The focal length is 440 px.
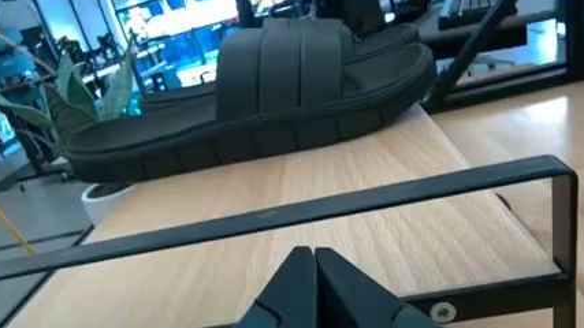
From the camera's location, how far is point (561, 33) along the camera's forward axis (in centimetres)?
71.7

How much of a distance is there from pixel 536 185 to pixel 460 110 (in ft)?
0.952

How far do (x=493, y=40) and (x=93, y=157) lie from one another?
0.904 m

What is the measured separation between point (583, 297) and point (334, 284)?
31.1 cm

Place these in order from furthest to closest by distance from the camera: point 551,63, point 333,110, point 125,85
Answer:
point 551,63 → point 125,85 → point 333,110

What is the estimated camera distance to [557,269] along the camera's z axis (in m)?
0.125

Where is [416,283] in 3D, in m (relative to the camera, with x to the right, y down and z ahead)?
(0.037, 0.036, 0.132)

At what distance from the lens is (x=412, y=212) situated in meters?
0.167

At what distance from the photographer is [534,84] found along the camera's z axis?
724mm

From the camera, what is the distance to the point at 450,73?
735mm

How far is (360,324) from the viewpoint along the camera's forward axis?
0.068 m

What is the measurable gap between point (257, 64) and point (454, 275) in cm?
19.1

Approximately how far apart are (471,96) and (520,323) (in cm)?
49.7

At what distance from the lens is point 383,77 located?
325 mm

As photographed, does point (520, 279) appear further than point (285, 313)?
Yes

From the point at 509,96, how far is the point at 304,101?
22.53 inches

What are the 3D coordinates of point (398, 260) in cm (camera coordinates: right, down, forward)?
(3.5, 3.2, 14.8)

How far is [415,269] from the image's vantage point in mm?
138

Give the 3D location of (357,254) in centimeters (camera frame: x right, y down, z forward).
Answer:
(2.3, 3.2, 15.7)

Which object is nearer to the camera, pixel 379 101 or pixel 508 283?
pixel 508 283

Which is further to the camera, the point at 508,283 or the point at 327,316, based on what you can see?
the point at 508,283

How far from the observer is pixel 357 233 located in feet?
0.549

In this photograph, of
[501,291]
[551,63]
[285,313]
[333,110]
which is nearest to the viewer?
[285,313]
